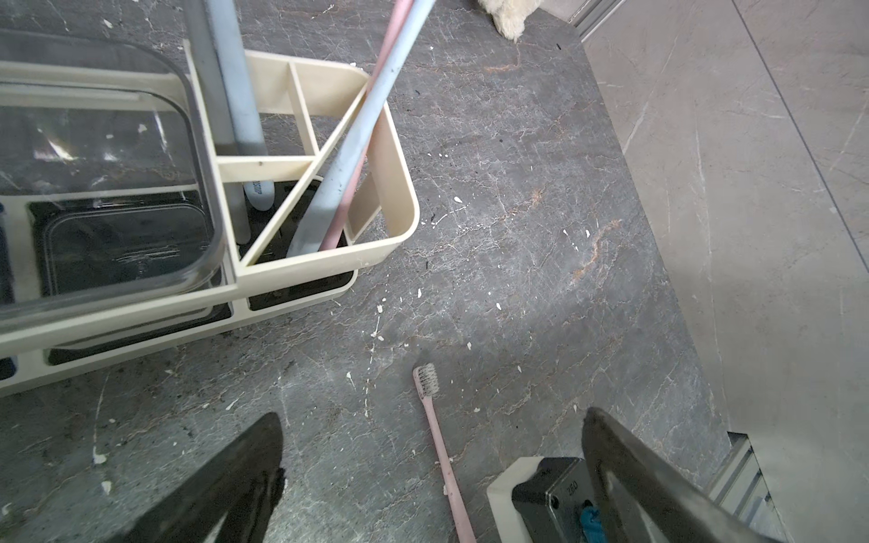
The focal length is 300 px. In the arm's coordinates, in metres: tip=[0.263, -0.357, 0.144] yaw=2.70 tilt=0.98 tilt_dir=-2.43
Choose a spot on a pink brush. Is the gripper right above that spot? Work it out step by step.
Pink brush: pixel (423, 374)
Going straight down, the gripper lands at: (333, 412)
Gap right in the image ≈ 0.065 m
Gap up in the image ≈ 0.023 m
Image right, in the arm's axes = (cos(yaw), sin(yaw)) = (cos(2.70), sin(2.70)) = (-0.904, 0.427)
Image up, in the arm's axes = (-sin(yaw), cos(yaw)) = (-0.427, -0.904)
Move = gap right · image right + gap up · image up = 0.065 · (-0.904, 0.427) + 0.023 · (-0.427, -0.904) = (-0.069, 0.007) m
Target = tip + move = (0.263, -0.357) + (-0.069, 0.007) = (0.194, -0.350) m
Distance to move = √((-0.069)² + 0.007²) = 0.069 m
Lined up (within 0.02 m)? 0.069 ≥ 0.02, so no
